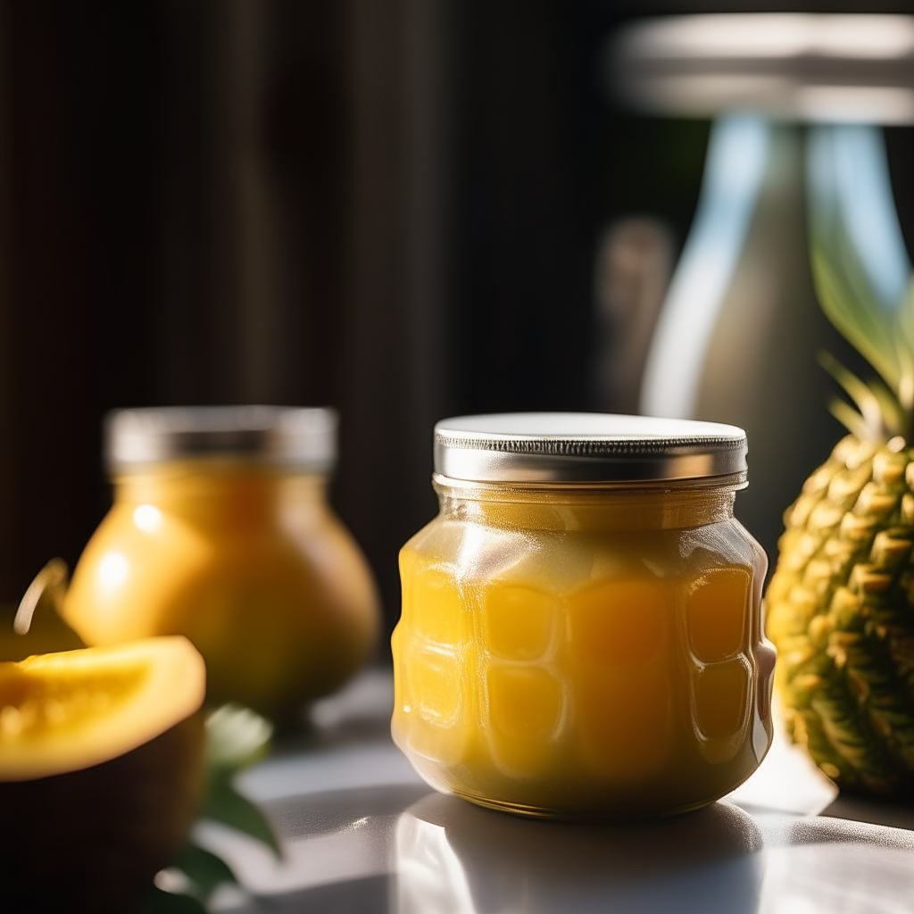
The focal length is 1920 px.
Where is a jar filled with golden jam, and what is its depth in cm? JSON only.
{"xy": [583, 619], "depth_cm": 43.0}
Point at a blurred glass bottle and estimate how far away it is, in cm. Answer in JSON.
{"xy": [228, 552], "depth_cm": 52.8}
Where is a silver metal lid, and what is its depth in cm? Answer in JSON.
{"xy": [585, 448], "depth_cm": 43.0}
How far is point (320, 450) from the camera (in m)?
0.557
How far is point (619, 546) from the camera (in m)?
0.434
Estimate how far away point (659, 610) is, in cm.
43.0
